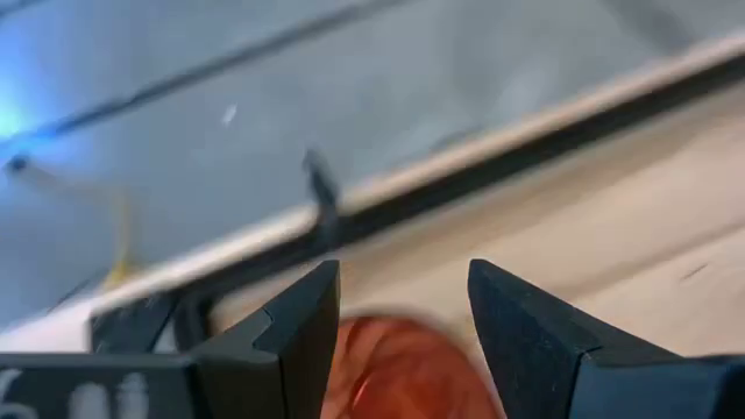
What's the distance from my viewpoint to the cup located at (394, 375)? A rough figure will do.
24 cm
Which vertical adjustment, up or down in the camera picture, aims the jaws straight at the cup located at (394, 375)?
down
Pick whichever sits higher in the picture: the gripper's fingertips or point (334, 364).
the gripper's fingertips
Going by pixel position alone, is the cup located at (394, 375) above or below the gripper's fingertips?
below
